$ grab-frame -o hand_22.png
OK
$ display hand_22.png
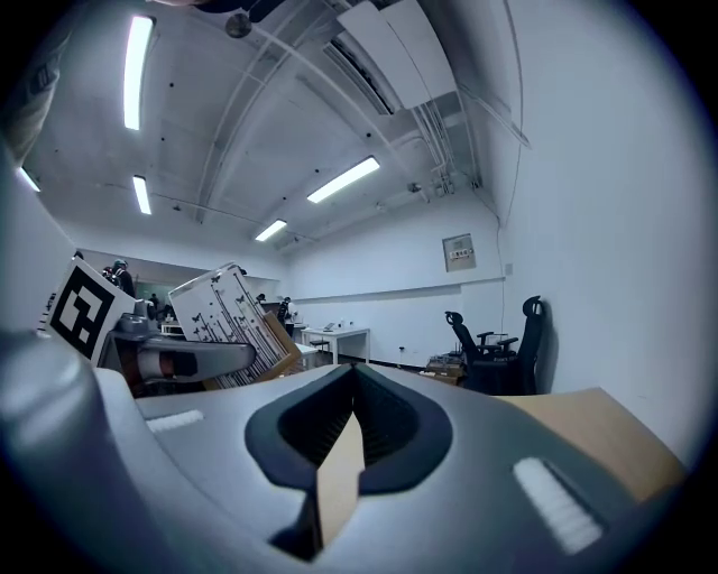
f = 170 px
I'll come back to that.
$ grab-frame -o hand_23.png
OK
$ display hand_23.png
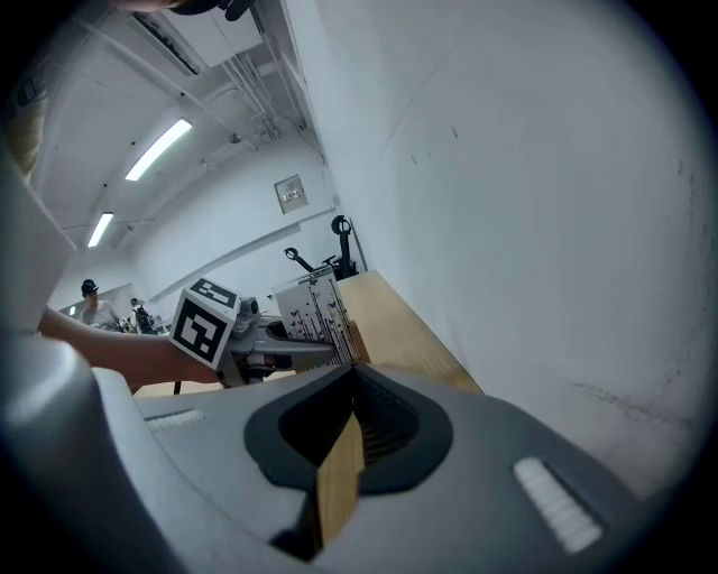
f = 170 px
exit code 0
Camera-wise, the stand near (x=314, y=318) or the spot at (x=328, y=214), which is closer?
The stand near (x=314, y=318).
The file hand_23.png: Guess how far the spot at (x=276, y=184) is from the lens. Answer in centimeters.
244 cm.
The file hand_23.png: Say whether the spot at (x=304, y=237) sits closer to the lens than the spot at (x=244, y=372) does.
No.
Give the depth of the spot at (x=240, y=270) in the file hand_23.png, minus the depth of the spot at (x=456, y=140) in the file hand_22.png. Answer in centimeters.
121 cm.
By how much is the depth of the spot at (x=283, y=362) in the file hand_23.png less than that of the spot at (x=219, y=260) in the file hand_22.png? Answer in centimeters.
365 cm.
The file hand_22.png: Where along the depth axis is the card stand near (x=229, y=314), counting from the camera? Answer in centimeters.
15 cm.
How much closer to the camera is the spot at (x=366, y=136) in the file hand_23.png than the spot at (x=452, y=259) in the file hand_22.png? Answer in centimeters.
218 cm.
